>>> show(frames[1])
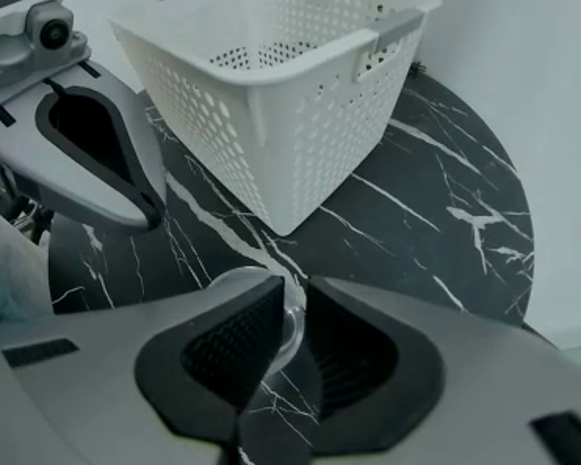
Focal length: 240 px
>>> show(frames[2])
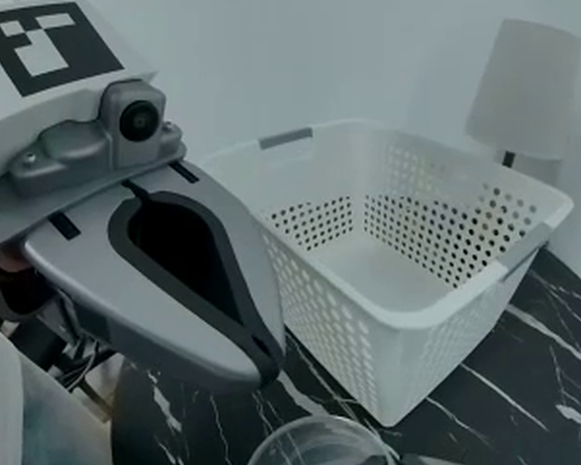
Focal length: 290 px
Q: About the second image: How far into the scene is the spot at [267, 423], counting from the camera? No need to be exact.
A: 30 centimetres.
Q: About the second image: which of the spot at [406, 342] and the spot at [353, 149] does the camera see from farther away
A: The spot at [353, 149].
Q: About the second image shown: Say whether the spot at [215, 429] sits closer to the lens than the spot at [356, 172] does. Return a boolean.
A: True
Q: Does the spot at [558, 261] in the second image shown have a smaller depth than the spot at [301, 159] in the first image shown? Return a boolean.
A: False
